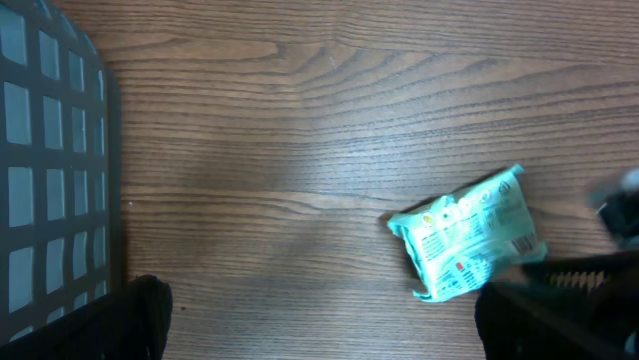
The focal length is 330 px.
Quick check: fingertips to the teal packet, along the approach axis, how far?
roughly 138mm

